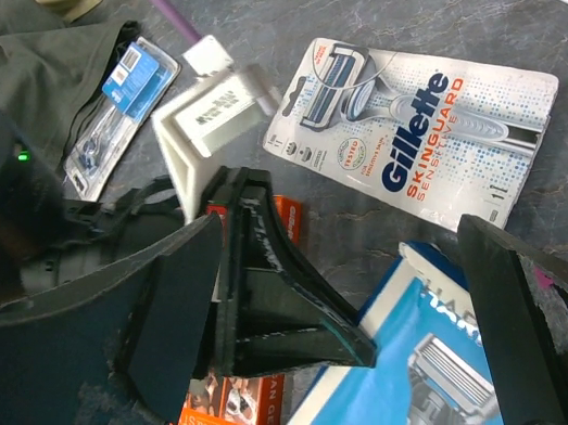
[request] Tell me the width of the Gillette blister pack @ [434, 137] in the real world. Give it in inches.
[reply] It's about 4.0 in across.
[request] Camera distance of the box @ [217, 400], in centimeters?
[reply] About 29.1 cm.
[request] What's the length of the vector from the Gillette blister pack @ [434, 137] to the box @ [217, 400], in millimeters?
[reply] Estimated: 232 mm.
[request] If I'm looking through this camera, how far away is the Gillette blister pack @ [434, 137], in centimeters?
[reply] I'd estimate 26.6 cm.
